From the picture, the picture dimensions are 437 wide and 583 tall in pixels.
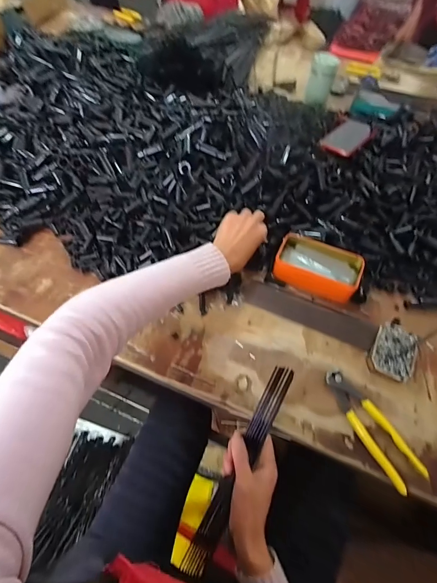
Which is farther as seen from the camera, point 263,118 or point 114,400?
point 114,400

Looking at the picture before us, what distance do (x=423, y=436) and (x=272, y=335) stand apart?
250mm

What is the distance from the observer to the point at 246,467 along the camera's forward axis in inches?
16.20

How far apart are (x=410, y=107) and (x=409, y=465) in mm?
848

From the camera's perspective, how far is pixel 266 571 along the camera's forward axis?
1.220 ft

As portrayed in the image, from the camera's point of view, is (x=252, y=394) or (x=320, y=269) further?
(x=320, y=269)

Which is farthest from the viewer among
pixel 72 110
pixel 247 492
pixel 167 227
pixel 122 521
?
pixel 72 110

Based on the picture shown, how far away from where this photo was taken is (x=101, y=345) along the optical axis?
0.35m

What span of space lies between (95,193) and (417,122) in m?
0.81

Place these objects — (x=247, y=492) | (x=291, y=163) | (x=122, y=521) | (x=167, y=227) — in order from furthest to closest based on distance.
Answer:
(x=291, y=163)
(x=167, y=227)
(x=122, y=521)
(x=247, y=492)

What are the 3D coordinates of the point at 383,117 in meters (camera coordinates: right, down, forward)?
(0.423, -0.446, 0.812)

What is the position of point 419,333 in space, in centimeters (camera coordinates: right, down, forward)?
(31.8, 6.7, 50.1)

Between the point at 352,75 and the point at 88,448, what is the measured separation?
144.0 centimetres

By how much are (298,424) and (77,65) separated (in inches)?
38.81

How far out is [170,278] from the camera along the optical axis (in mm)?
407

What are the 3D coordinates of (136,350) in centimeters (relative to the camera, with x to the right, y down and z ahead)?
(-13.1, 9.4, 50.7)

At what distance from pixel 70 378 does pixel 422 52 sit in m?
1.58

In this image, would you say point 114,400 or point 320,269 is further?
point 114,400

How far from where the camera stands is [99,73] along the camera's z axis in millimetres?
827

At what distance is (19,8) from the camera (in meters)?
1.03

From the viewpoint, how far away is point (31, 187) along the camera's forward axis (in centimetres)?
65.0

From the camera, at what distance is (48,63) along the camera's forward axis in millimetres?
806

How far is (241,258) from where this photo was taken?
0.50m
